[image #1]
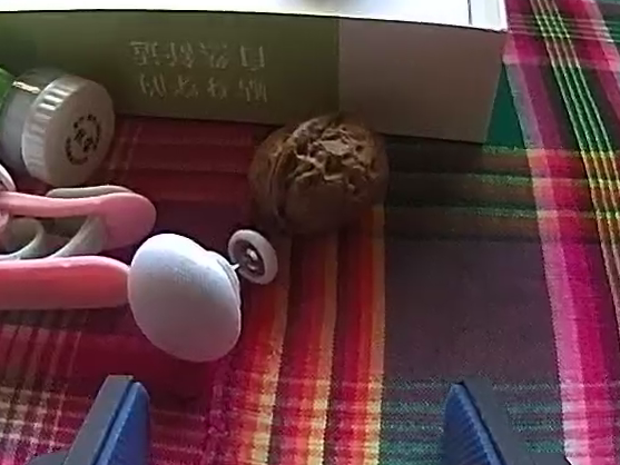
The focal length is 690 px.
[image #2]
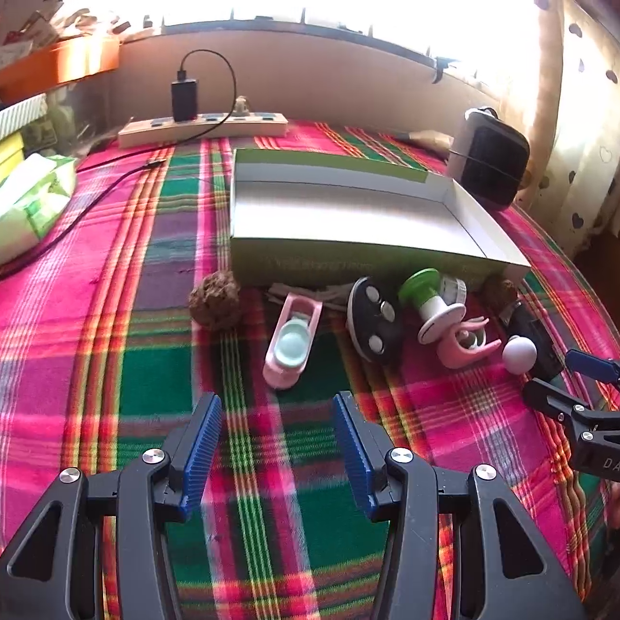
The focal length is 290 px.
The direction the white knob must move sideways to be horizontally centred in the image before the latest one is right.
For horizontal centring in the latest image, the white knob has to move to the left.
